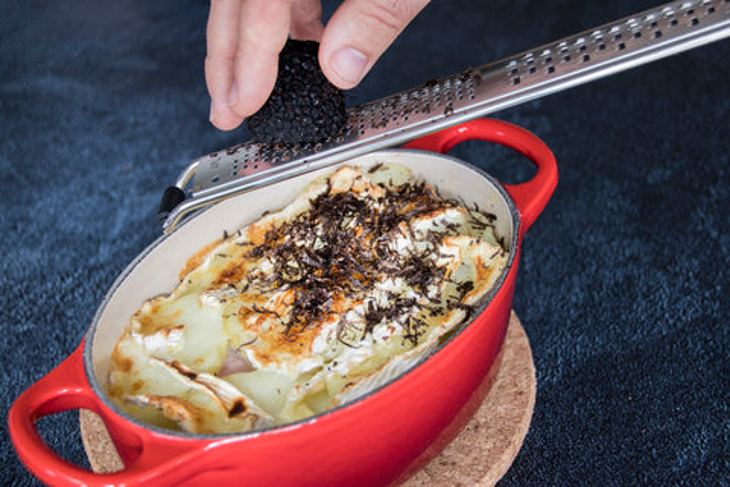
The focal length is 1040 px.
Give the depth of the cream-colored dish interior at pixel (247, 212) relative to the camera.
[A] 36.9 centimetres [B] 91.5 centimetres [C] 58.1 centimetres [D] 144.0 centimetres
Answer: A
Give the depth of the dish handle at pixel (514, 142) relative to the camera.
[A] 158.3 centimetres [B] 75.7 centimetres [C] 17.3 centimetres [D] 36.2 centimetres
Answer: D
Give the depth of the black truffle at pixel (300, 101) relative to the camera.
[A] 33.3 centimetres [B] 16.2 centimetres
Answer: A
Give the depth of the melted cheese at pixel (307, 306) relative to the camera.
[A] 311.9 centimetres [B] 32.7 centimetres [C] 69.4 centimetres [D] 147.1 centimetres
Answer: B
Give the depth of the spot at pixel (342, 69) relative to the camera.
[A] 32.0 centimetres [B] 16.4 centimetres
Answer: A
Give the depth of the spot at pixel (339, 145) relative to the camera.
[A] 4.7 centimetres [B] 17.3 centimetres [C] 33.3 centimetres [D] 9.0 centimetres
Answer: C
